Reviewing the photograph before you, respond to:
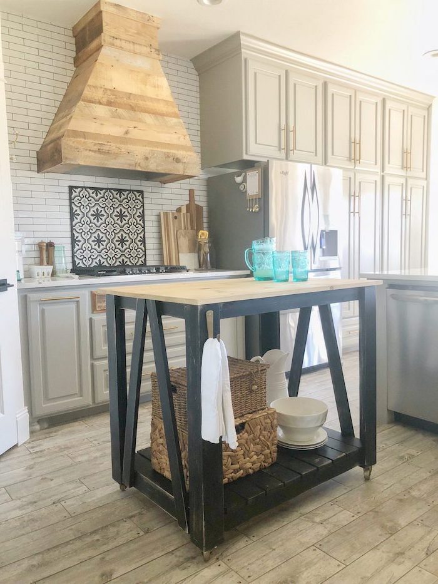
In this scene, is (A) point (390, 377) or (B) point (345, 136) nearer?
(A) point (390, 377)

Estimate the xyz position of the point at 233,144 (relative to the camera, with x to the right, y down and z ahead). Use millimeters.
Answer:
(112, -1174, 3807)

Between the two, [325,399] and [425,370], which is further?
[325,399]

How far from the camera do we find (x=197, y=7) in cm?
318

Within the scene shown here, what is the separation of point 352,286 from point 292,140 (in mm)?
2399

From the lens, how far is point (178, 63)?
4.01 metres

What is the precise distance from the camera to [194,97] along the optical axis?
4.13 m

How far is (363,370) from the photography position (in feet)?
6.92

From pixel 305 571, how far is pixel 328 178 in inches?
126

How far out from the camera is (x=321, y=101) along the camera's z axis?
14.0 ft

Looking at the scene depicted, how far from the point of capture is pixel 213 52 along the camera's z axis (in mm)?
3852

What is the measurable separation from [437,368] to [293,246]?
1.60 metres

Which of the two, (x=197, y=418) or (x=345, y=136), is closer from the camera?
(x=197, y=418)

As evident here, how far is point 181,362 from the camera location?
339 cm

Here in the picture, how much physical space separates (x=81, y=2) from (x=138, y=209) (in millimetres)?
1427

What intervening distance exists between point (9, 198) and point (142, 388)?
4.87 feet

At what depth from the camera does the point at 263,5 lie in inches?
126

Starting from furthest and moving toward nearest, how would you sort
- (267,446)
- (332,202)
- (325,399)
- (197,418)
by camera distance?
(332,202) > (325,399) > (267,446) > (197,418)

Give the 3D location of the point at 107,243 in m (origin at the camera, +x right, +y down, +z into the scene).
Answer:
(-0.85, -0.37, 3.64)

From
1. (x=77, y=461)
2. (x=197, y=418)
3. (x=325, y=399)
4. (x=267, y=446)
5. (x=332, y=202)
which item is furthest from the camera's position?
(x=332, y=202)

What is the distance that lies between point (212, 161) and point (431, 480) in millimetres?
2911

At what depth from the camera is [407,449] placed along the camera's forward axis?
2.43 meters

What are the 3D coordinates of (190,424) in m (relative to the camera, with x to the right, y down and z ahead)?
(-0.09, 0.43, 1.56)
